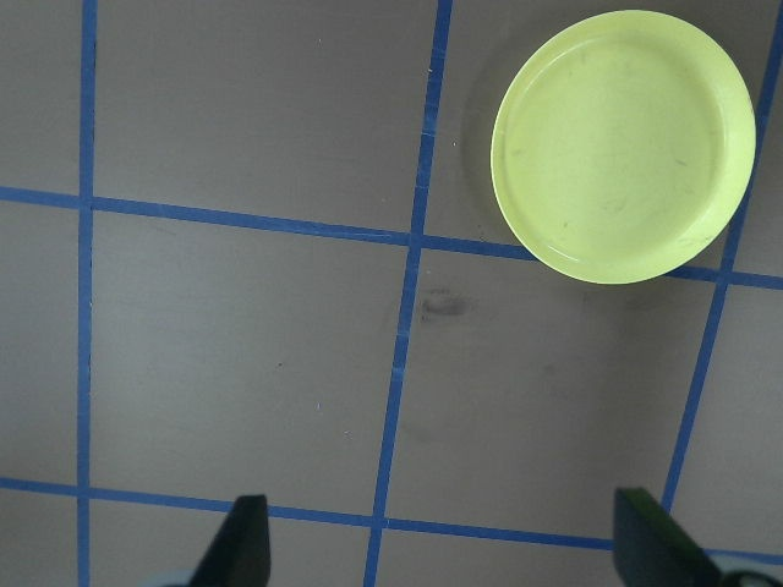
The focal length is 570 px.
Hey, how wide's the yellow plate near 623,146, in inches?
around 7.4in
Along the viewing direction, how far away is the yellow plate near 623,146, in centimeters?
around 41.2cm
